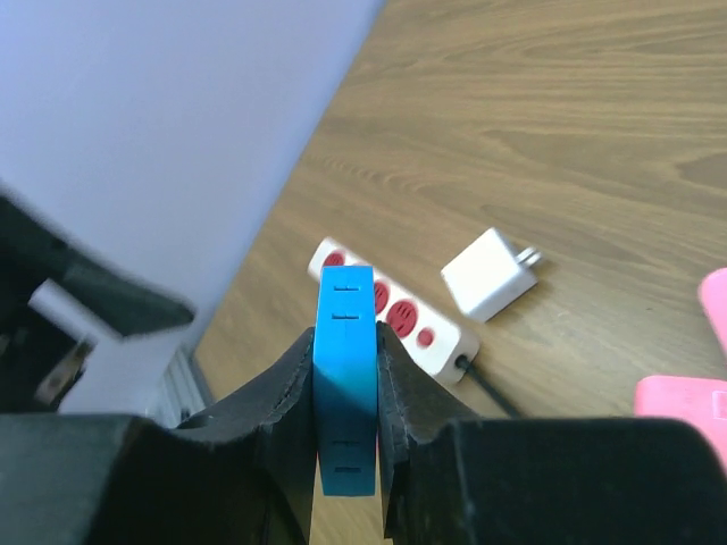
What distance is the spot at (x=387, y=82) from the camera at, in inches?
24.4 inches
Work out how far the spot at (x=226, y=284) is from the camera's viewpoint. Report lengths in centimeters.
80.8 centimeters
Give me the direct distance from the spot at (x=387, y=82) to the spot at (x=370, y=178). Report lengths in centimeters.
15.8 centimeters
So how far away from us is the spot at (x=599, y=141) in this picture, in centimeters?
35.2 centimeters
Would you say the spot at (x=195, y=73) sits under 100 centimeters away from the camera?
yes
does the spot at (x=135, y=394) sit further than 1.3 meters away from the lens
no
